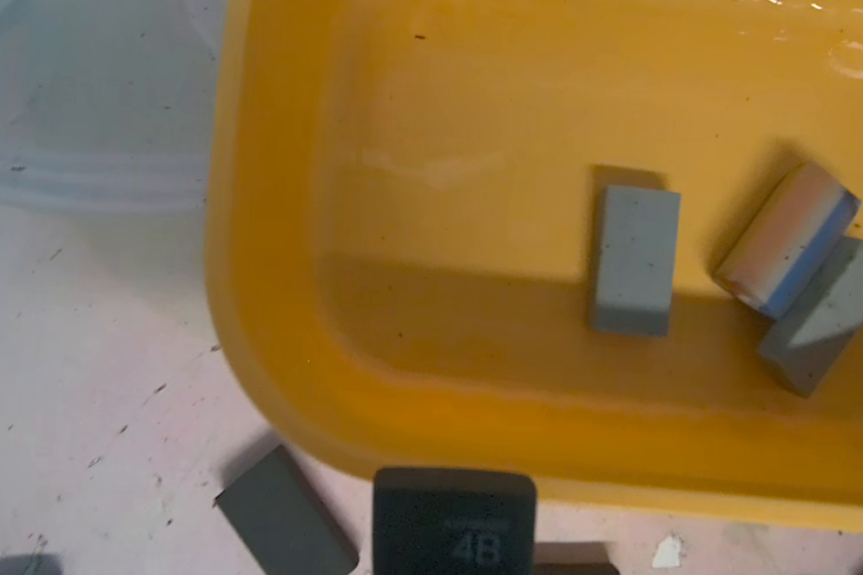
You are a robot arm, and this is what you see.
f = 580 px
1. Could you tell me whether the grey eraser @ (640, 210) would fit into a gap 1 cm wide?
No
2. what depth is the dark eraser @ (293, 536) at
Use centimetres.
18.4 cm
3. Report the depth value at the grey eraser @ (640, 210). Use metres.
0.185 m
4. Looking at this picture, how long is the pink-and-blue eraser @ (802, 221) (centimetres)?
4.6 cm
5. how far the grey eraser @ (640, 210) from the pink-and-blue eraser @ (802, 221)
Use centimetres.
4.9 cm
